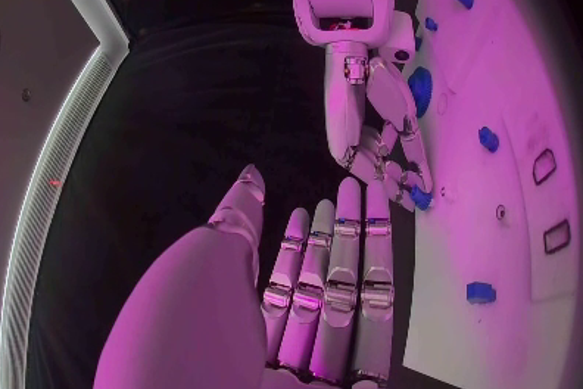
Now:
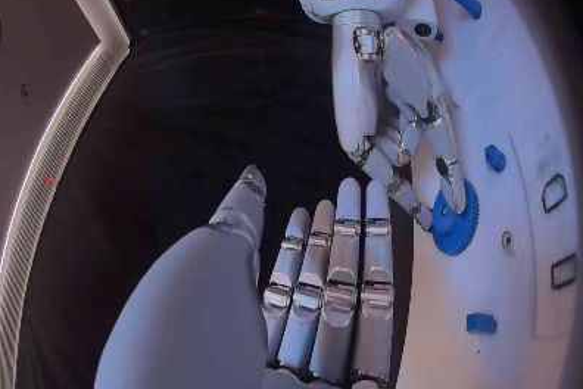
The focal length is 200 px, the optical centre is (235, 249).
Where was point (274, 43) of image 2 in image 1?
[272, 36]
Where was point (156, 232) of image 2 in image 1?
[162, 226]
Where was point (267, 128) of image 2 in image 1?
[268, 121]
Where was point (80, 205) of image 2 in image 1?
[84, 205]
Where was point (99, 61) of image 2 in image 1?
[99, 62]
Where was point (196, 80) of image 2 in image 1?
[196, 76]
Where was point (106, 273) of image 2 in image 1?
[113, 270]
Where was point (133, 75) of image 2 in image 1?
[133, 75]
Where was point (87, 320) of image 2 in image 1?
[95, 317]
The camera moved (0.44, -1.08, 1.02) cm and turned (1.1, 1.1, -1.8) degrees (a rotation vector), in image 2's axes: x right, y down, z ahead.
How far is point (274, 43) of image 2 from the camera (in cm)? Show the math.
Same point in image 1: (272, 36)
Lens distortion: too large to triangulate
Depth by eye ≈ 79.1 cm
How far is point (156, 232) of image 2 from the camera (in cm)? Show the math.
Same point in image 1: (162, 226)
Lens distortion: small
Corrected for the turn = (162, 226) rotated by (-1.1, -1.1, 1.8) degrees = (158, 227)
Parallax in y = 227 - 232 = -5 px, too small to triangulate
Depth by eye ≈ 67.6 cm
